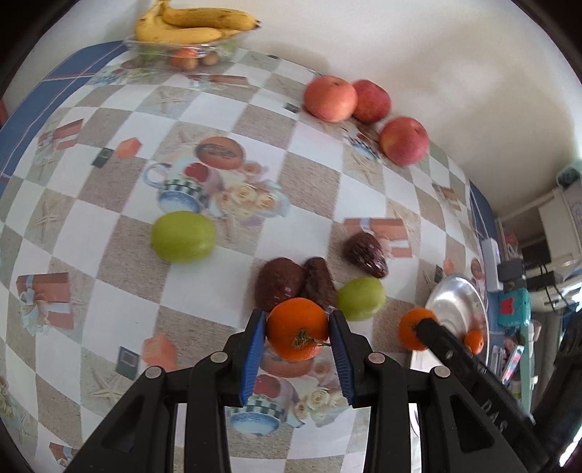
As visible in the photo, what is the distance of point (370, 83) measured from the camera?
0.844 feet

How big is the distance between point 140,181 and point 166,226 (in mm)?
82

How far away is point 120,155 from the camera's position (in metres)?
0.162

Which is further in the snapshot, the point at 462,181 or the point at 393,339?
the point at 462,181

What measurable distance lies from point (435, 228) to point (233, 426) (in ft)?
1.153

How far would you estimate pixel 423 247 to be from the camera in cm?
26.8

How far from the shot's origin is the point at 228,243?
187 millimetres

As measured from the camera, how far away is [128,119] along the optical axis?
6.68 inches

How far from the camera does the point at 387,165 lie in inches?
11.46

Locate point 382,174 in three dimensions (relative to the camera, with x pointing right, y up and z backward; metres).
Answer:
(0.121, 0.112, -0.276)

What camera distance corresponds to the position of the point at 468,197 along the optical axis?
15.33 inches

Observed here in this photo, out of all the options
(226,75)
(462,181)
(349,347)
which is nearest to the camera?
(349,347)

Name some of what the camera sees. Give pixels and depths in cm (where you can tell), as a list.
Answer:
- glass dish (189,49)
- checked tablecloth (320,153): 24.3 cm

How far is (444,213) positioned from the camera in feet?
1.026

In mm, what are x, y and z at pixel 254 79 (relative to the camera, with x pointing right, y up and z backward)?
(-62, 268, -257)

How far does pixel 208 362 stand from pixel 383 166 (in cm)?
31.4

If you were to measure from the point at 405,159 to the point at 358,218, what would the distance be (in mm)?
143

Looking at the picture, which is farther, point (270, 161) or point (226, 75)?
point (226, 75)
